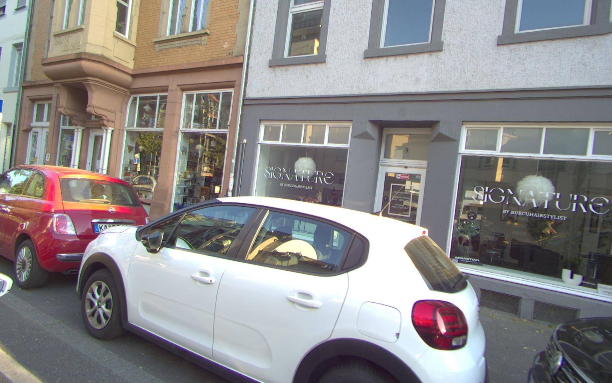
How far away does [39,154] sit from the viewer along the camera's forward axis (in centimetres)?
1288

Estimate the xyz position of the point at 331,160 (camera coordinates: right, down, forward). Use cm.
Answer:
(90, -144, 1193)

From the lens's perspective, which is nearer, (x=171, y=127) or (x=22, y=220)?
(x=22, y=220)

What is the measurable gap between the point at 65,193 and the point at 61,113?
8.17 metres

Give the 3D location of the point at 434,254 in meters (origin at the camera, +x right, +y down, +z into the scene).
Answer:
(1.02, 0.42, 2.52)

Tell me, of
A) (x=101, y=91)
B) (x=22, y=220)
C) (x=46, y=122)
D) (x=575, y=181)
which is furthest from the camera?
(x=46, y=122)

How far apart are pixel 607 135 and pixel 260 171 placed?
655cm

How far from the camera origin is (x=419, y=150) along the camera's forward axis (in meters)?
6.36

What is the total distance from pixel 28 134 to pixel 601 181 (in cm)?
1950

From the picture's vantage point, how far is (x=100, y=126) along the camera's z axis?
10.3 metres

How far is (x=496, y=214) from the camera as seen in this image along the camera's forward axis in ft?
32.1

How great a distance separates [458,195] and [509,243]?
5.53m

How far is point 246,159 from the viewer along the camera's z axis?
7652 millimetres

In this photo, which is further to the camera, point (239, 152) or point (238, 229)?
point (239, 152)

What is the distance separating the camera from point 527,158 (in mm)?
5127

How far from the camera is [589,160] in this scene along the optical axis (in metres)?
4.76

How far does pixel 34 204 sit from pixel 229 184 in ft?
13.6

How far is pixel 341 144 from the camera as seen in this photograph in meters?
6.76

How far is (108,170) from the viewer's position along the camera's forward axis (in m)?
9.93

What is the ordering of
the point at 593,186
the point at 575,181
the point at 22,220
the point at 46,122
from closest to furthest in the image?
the point at 22,220
the point at 593,186
the point at 575,181
the point at 46,122

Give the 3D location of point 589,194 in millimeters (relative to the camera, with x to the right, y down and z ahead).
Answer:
(6575, -133, 7333)

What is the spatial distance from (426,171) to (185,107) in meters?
6.83

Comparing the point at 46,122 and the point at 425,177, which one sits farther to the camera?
the point at 46,122
